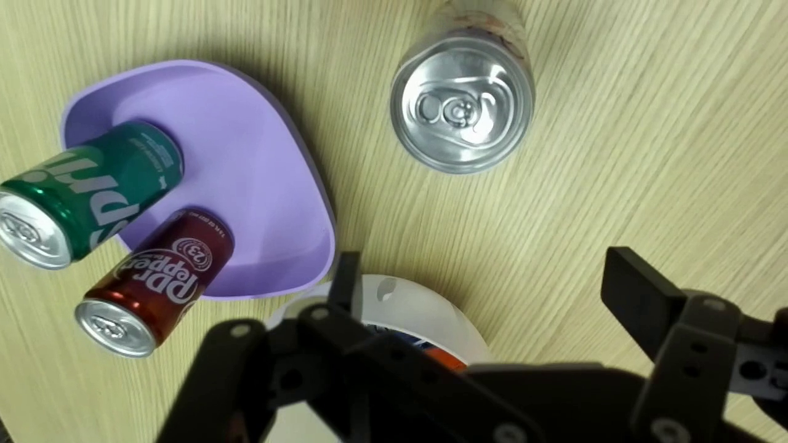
I'm curious how wide the upright Dr Pepper can @ (163,277) is.
5.3 centimeters
What distance is the green Sprite can @ (104,185) from the camera at?
26.8 centimeters
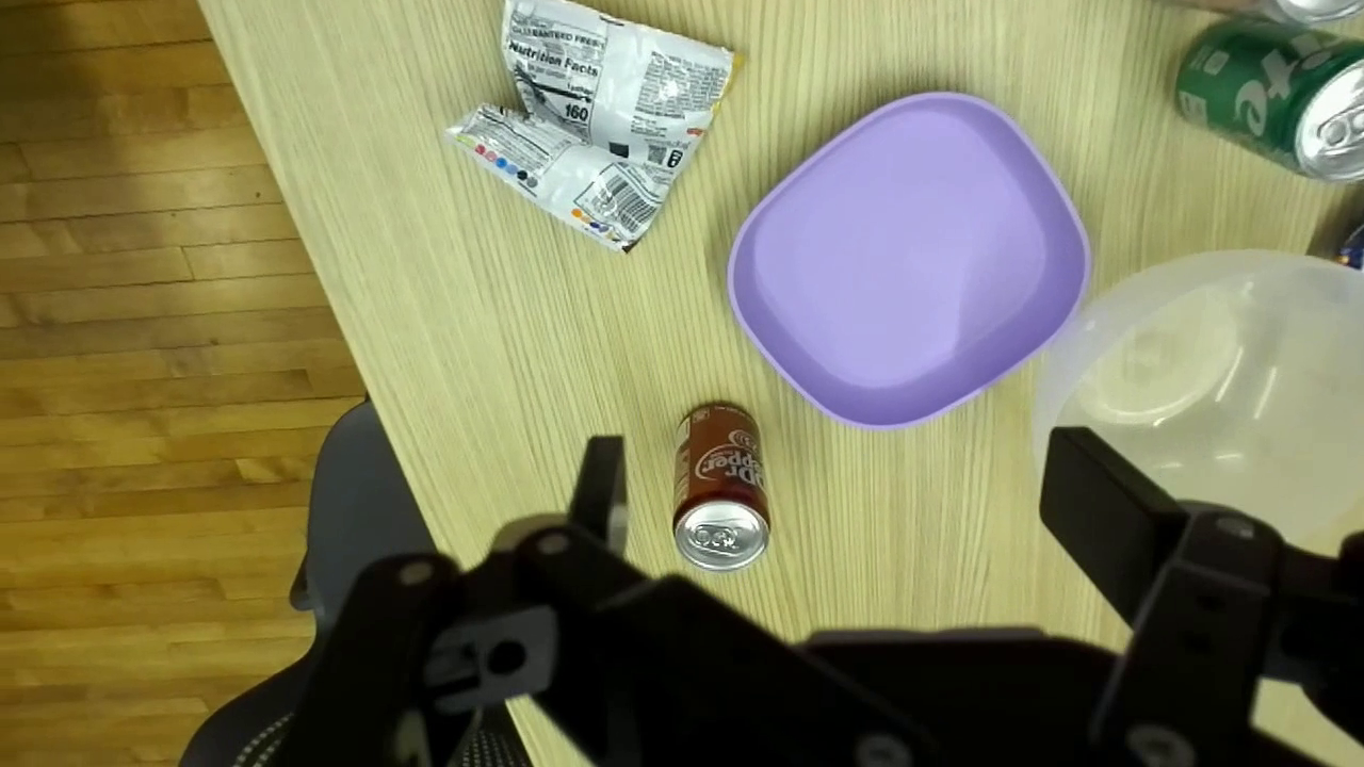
I'm curious how wide the red Dr Pepper can is.
5.1 centimeters
What distance is the translucent bowl from the camera at?
51.4 centimeters
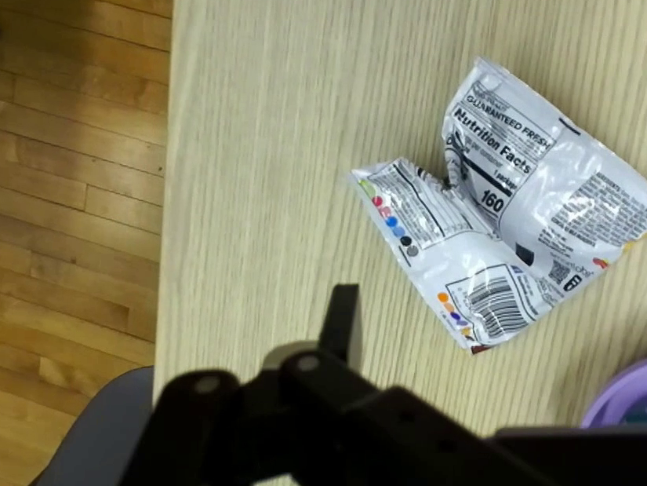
I'm curious how wide the crumpled silver chip bag is.
11.0 centimeters
What distance is the crumpled silver chip bag from the camera at?
26.9 centimeters
